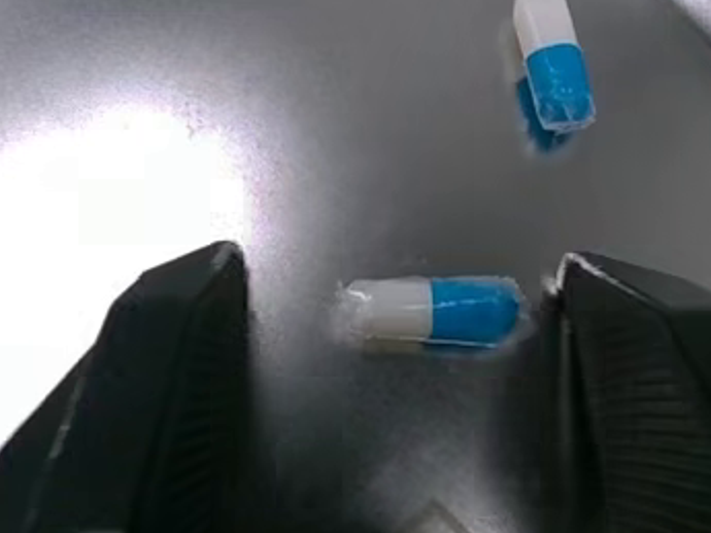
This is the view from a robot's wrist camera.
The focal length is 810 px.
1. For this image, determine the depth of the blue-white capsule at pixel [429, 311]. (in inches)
about 4 in
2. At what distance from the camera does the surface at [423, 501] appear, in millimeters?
about 97 mm
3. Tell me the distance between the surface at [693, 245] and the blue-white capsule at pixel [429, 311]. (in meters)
about 0.04 m
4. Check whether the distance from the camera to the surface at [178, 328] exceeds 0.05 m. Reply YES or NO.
YES
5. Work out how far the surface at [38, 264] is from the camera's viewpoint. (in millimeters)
about 101 mm
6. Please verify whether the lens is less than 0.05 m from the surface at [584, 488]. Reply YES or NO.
NO
